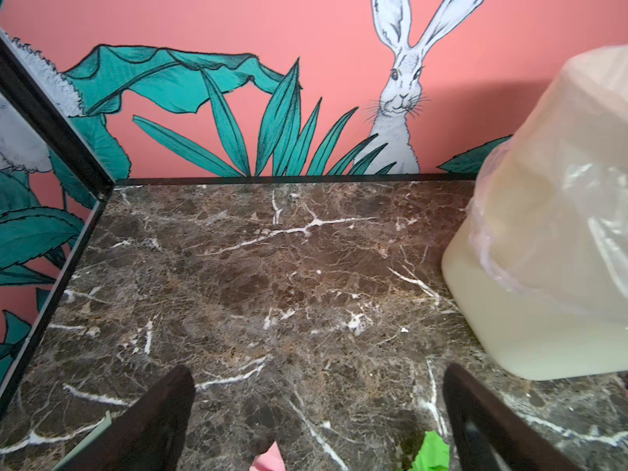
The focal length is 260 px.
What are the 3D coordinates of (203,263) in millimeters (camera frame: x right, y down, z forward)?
(-165, 39, 397)

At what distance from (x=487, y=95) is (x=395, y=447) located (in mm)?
485

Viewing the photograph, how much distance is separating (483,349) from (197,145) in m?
0.523

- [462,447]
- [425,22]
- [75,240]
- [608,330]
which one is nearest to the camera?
[462,447]

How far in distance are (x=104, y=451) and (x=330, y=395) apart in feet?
0.943

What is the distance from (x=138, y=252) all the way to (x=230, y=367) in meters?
0.224

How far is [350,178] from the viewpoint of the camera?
0.508 meters

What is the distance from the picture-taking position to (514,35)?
35.8cm

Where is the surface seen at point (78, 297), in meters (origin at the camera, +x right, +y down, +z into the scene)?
(-0.323, 0.079, 0.366)

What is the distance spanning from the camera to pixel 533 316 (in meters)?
0.252

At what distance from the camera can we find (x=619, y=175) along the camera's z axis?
0.543ft

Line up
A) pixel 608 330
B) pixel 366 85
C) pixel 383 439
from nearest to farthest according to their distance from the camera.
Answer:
pixel 608 330 → pixel 383 439 → pixel 366 85

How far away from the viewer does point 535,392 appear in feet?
1.040

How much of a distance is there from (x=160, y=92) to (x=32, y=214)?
0.251 m

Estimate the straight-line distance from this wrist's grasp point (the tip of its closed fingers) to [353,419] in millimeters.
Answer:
253

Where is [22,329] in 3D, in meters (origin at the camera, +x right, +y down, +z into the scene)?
(-0.407, 0.122, 0.374)

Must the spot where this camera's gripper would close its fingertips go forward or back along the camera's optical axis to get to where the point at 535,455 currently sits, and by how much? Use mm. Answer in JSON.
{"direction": "back", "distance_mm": 37}

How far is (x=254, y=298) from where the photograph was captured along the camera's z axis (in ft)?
1.218

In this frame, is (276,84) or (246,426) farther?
(276,84)

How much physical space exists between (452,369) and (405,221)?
376 millimetres

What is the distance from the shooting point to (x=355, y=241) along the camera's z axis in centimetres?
42.4

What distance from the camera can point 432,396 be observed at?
1.026ft

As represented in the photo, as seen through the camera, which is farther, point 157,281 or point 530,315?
point 157,281

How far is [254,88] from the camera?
39.1cm

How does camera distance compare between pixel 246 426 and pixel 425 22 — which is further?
pixel 425 22

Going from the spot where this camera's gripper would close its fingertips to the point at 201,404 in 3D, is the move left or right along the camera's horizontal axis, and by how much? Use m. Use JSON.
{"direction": "left", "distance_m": 0.127}

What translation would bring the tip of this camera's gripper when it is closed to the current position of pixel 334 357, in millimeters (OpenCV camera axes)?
(26, 93, 238)
